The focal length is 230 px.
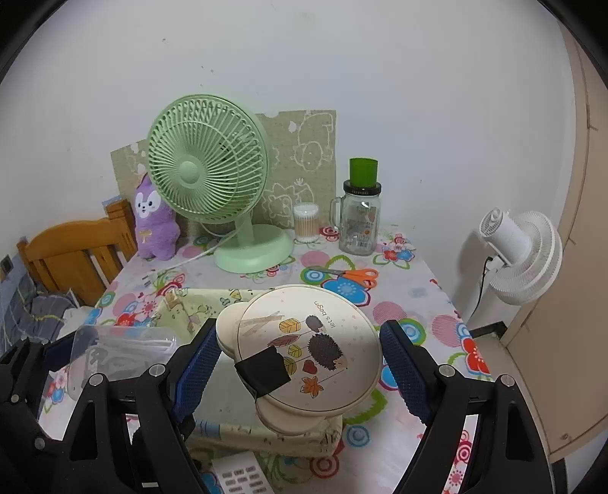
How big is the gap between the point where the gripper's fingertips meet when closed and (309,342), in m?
0.025

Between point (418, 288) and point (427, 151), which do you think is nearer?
point (418, 288)

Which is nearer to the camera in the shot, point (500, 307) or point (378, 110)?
point (378, 110)

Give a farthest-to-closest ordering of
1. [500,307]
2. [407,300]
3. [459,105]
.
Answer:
[500,307]
[459,105]
[407,300]

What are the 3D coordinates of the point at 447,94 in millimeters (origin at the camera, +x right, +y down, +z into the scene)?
(365, -419, 392)

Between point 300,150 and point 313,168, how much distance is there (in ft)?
0.171

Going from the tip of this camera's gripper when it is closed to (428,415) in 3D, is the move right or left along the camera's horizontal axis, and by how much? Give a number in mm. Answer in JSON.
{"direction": "right", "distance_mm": 41}

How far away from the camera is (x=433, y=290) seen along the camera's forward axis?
0.370m

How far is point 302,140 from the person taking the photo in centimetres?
47.7

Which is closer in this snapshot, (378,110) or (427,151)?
(378,110)

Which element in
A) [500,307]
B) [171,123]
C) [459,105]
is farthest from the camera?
[500,307]

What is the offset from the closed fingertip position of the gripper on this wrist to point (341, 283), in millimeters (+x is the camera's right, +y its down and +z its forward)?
(66, 3, 273)

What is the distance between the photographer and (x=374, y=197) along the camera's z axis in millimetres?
402

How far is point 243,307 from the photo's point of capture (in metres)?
0.113

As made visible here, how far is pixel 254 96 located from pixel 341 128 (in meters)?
0.206

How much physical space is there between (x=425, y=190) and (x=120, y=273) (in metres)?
0.824

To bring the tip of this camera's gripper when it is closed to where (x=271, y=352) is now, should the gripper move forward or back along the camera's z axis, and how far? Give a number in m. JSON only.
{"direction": "back", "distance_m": 0.034}

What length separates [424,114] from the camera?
432 millimetres

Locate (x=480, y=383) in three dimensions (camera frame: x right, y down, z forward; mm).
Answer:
(68, 47, 60)

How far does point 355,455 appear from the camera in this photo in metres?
0.174

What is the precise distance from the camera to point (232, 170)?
294 mm

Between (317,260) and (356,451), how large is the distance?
347 millimetres

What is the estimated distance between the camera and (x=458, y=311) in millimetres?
830

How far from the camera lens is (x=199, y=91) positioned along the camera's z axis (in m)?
0.389

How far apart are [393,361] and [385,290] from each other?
0.991 ft

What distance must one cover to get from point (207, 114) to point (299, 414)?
0.335 metres

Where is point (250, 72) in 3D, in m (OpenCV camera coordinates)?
(-0.111, -0.409, 0.377)
